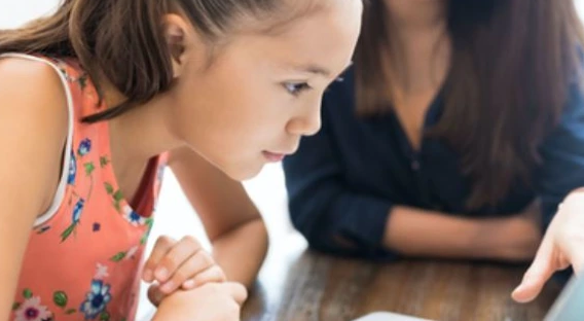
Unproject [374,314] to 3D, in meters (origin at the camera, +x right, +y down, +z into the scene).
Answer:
(0.08, 0.15, 1.10)

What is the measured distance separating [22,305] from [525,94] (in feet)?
2.34

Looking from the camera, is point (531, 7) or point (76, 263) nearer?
point (76, 263)

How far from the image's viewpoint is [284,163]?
1459 millimetres

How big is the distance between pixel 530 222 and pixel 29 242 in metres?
0.64

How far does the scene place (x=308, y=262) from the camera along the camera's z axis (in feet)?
4.34

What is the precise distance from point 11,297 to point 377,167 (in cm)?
71

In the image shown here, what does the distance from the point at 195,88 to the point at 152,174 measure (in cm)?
18

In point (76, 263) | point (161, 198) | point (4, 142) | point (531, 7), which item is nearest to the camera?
point (4, 142)

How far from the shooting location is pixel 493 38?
4.78 ft

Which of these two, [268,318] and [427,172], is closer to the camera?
[268,318]

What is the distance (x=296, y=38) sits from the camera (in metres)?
0.97

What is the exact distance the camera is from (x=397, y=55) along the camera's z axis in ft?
4.91

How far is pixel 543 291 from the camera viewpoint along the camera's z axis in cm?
119

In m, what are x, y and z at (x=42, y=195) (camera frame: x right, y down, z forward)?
(-0.20, 0.03, 0.90)

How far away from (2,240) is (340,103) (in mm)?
706

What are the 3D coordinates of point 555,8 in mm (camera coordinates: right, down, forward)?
(341, -196, 1428)

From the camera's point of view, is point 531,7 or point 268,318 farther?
point 531,7

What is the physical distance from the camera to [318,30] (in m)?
0.97

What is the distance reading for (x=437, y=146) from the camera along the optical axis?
1.45 metres

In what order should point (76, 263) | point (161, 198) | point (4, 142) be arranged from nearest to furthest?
1. point (4, 142)
2. point (76, 263)
3. point (161, 198)

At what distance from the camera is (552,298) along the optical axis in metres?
1.17

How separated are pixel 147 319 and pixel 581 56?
0.71 m
